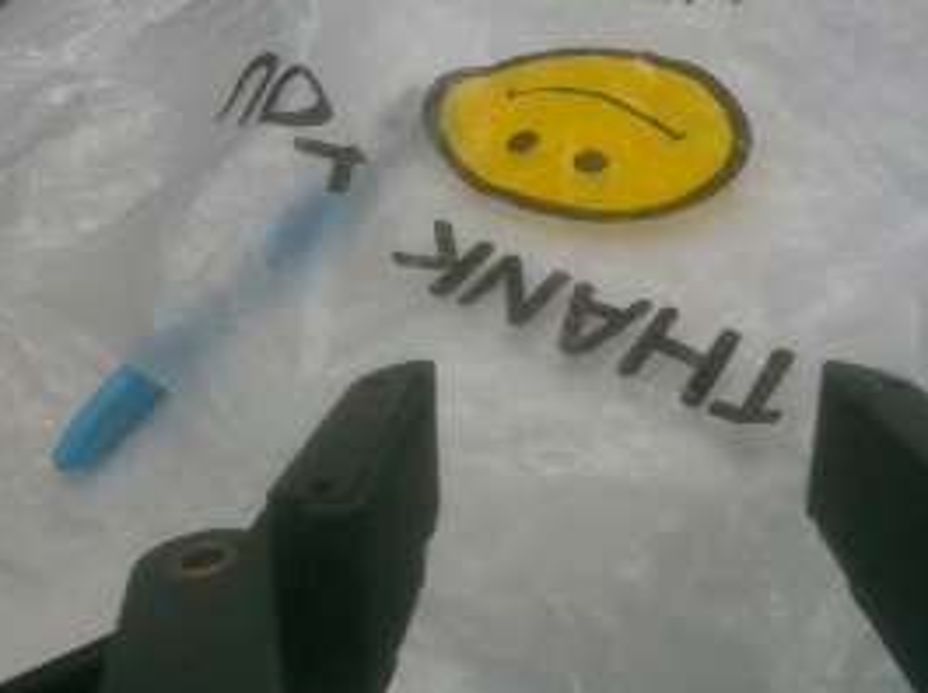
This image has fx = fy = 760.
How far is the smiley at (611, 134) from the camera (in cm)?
27.5
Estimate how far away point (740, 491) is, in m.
0.18
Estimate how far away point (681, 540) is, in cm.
17.7
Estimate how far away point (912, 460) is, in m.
0.08
